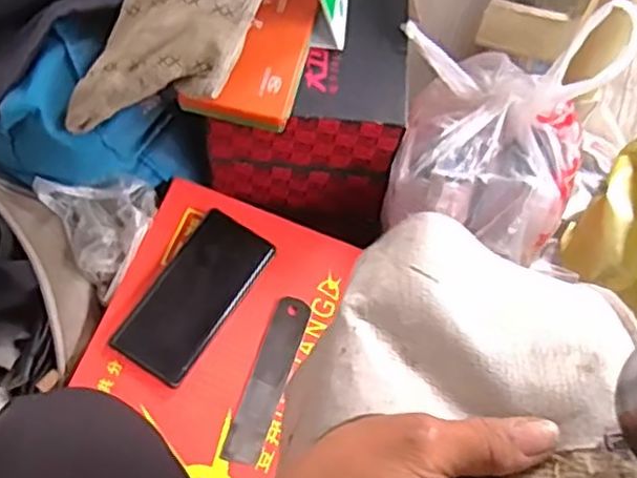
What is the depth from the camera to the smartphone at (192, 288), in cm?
61.3
